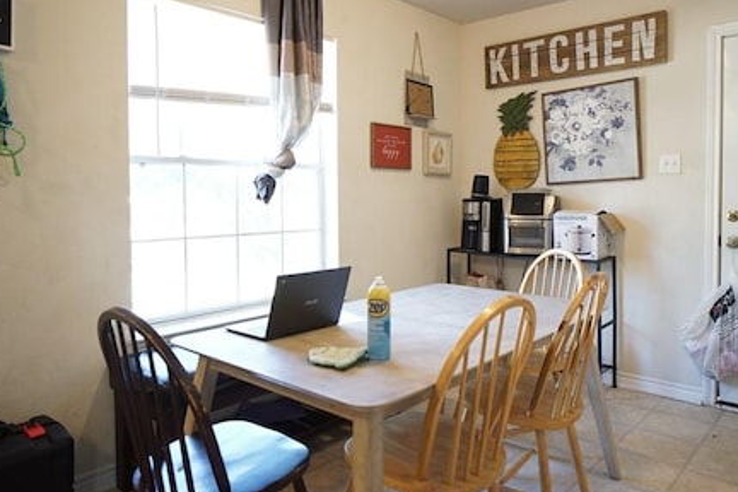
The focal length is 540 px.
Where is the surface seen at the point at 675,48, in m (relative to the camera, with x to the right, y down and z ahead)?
(1.79, -1.15, 3.03)

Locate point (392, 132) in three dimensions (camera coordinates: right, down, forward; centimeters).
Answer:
(15, -74, 343)

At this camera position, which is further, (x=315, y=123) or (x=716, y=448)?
(x=315, y=123)

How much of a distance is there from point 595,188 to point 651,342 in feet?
3.28

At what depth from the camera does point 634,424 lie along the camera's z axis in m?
2.86

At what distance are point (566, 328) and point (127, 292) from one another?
1753 millimetres

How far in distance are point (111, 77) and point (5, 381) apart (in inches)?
48.3

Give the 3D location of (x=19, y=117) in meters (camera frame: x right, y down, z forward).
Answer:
(-1.28, -0.48, 1.99)

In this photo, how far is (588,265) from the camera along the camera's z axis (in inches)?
138

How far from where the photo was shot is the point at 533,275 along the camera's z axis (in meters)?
2.69

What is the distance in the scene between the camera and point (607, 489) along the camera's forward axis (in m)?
2.24

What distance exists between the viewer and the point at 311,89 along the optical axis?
2789mm

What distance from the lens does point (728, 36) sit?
2850mm

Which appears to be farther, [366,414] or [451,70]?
[451,70]

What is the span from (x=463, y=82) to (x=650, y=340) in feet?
7.15

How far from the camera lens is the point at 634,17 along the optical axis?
3.12 m

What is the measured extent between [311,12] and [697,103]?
7.33ft

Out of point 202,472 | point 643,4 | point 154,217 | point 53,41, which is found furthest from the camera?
point 643,4

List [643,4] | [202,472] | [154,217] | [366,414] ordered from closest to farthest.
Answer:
[366,414] → [202,472] → [154,217] → [643,4]

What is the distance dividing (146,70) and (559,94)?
8.22 ft

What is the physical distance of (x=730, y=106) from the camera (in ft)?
9.46

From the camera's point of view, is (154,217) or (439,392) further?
(154,217)

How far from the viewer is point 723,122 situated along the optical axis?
2.91 metres
